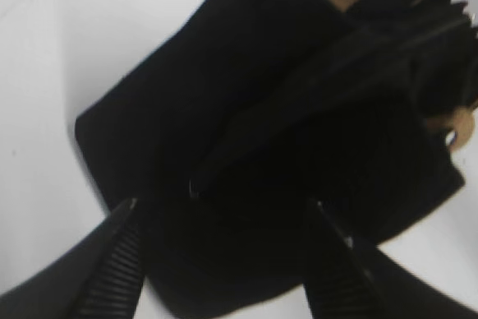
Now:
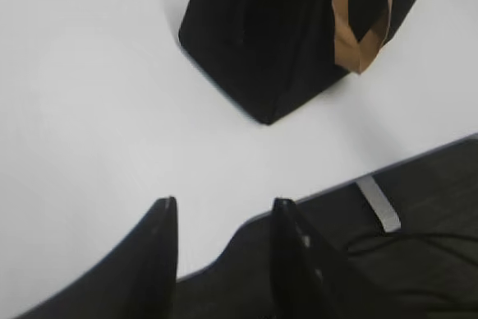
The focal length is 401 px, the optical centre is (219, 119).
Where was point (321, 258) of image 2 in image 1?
on the gripper
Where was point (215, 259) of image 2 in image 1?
out of view
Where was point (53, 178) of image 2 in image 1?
out of view
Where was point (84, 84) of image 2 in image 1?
out of view
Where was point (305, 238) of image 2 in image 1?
on the gripper
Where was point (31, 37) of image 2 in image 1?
out of view
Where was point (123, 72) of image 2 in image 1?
out of view
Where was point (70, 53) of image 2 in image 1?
out of view
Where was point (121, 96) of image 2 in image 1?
out of view
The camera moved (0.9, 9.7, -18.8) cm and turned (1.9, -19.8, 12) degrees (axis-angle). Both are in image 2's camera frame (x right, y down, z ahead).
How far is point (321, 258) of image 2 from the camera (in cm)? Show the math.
Same point in image 1: it moves with the camera, so can't triangulate
Depth ≈ 8.5 cm
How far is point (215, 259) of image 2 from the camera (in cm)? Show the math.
Same point in image 1: out of view, so can't triangulate
Depth ≈ 31.2 cm
